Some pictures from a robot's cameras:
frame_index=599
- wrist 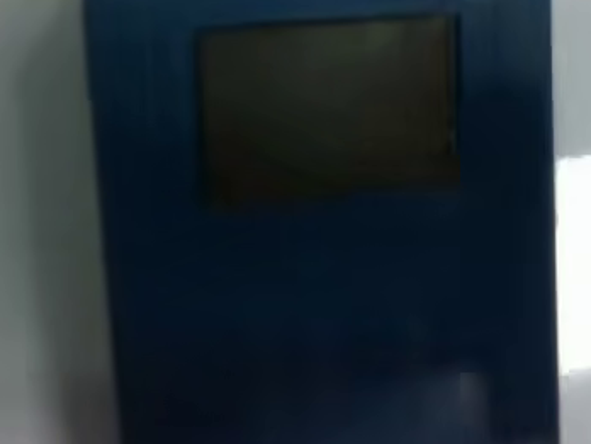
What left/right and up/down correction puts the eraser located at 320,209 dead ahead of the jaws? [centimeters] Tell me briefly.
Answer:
Jog 0.6 centimetres right and 1.2 centimetres up.
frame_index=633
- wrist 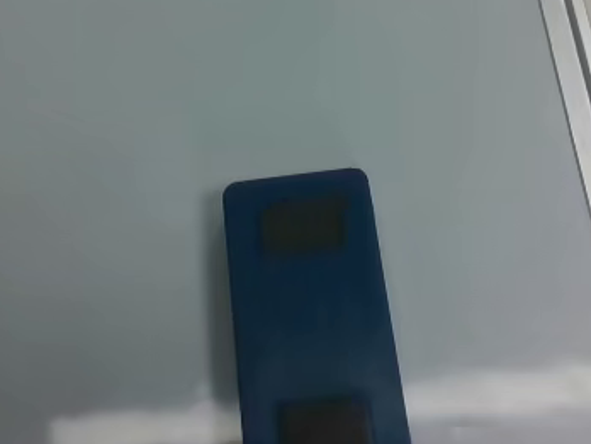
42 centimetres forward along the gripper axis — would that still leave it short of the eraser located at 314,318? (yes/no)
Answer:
no
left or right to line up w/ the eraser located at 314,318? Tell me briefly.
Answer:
It's right for the eraser located at 314,318.
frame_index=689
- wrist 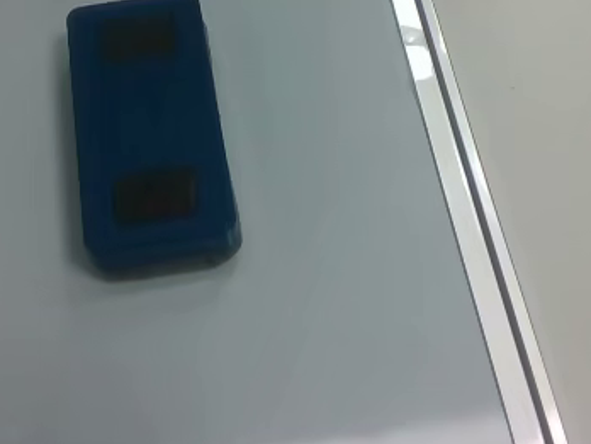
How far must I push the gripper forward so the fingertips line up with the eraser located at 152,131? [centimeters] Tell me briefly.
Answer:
It's 24.9 centimetres.
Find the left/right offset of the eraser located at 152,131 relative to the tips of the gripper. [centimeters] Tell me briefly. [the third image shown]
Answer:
My estimate is 3.0 centimetres left.
